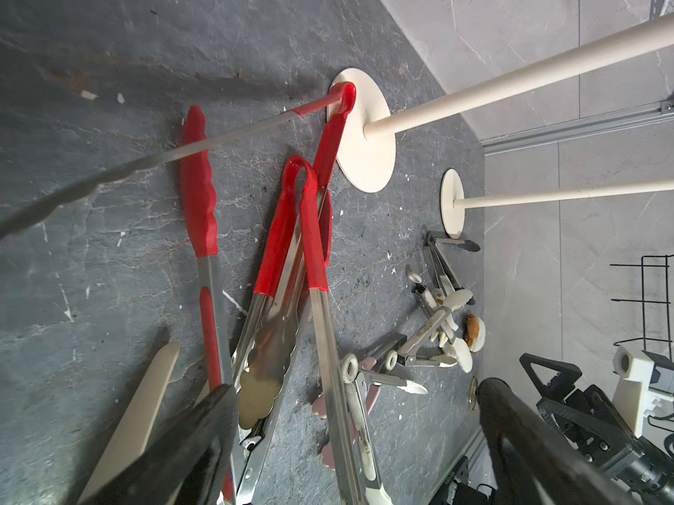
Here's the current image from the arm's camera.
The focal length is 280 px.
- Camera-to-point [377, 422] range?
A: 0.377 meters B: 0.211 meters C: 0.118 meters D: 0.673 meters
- A: 0.377 meters
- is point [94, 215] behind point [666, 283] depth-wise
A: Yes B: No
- B: No
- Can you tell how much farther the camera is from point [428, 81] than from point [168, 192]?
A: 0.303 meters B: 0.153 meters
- A: 0.303 meters
